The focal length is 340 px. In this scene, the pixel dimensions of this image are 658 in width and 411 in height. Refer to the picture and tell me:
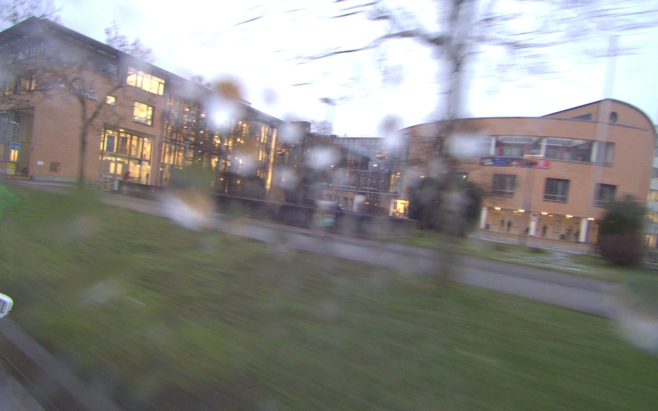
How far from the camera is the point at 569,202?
118 feet

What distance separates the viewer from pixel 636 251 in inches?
478

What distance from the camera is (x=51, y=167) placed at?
32.0 meters

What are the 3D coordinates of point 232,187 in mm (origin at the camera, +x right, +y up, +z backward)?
(-7734, 2080, -26603)

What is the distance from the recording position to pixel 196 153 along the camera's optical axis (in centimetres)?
2583

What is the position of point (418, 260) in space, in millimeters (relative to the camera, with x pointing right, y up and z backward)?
(2312, -1164, -8922)

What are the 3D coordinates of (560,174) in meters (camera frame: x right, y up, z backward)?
(24.58, 4.15, -36.08)

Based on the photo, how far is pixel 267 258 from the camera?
6990 mm

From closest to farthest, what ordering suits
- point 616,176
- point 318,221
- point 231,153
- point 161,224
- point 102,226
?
1. point 102,226
2. point 161,224
3. point 318,221
4. point 231,153
5. point 616,176

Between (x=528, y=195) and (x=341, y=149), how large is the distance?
86.6 ft

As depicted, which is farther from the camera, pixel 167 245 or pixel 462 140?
pixel 167 245

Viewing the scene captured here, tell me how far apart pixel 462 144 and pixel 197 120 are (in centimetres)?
2179

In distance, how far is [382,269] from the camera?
6.75 metres

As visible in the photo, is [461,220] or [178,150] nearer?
[461,220]

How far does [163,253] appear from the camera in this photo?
644cm

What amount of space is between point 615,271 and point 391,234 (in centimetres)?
769

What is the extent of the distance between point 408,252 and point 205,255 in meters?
6.17

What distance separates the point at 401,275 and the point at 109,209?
36.2 ft

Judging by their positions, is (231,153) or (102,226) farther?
(231,153)

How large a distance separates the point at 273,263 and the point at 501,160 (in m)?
38.1

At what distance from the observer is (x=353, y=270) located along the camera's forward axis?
21.1ft

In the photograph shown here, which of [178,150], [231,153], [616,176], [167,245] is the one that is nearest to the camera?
[167,245]

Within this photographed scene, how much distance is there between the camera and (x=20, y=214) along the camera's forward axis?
915 centimetres
